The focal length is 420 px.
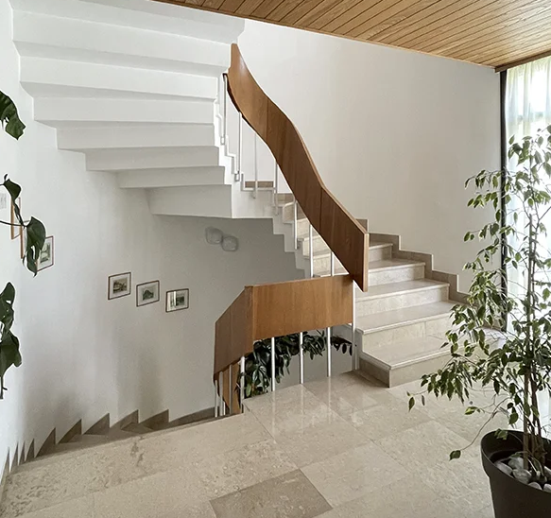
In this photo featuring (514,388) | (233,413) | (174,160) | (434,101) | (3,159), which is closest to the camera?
(514,388)

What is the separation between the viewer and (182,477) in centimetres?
203

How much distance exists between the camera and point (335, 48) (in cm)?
529

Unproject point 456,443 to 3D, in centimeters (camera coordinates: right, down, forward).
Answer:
(101, 103, 240)

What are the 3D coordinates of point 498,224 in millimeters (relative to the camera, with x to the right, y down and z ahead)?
(938, -146, 1827)

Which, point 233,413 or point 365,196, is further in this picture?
point 365,196

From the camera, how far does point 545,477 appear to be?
65.5 inches

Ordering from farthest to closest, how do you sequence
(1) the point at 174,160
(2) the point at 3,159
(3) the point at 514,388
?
(1) the point at 174,160
(2) the point at 3,159
(3) the point at 514,388

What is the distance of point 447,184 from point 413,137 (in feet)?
2.23

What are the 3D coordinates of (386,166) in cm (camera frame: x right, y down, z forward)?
(127, -106, 492)

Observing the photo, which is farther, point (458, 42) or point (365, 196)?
point (365, 196)

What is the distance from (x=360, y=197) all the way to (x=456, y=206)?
1.25 metres

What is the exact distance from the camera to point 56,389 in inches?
134

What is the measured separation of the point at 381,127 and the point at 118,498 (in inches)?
176

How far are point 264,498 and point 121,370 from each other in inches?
115

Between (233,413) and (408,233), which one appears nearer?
(233,413)

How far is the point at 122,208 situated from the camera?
4171 millimetres

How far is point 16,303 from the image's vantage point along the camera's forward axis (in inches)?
103

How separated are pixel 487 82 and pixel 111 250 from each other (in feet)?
12.7

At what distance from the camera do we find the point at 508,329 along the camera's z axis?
393 cm

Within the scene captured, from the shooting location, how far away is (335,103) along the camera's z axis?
5.32 meters

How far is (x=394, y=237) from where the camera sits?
4858 mm

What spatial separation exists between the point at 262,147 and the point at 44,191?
2.73 m
